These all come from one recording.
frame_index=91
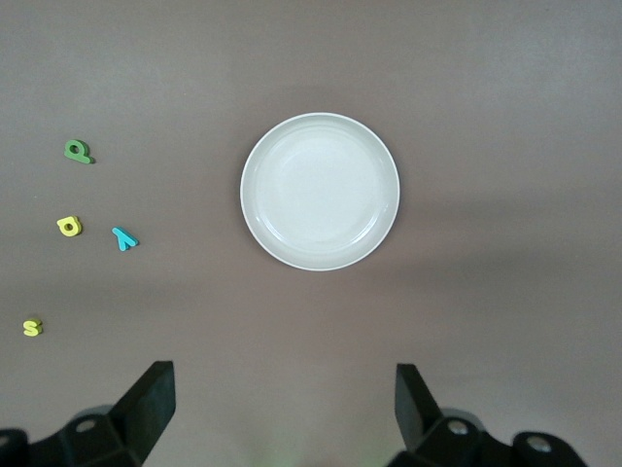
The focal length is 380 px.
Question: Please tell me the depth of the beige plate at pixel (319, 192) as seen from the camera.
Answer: about 48.8 centimetres

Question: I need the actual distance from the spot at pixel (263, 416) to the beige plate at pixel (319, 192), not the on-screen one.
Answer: about 36.4 centimetres

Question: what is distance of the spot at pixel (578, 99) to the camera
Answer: about 46.2 centimetres

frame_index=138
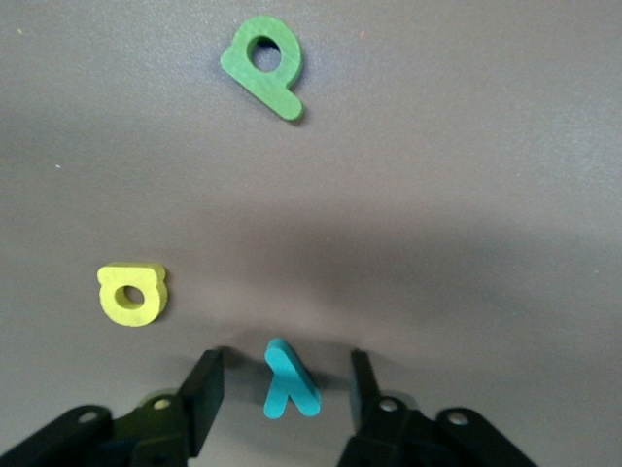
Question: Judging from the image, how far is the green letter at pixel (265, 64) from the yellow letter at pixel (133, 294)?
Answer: about 10.3 centimetres

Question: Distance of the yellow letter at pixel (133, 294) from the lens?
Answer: about 15.2 centimetres

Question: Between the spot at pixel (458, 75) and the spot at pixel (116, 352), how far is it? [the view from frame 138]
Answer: about 17.5 centimetres

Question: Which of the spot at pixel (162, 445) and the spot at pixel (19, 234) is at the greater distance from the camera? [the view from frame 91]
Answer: the spot at pixel (162, 445)

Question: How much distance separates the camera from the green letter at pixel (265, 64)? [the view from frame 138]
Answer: about 13.3 centimetres

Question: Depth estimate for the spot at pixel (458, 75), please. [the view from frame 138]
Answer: about 13.1 centimetres

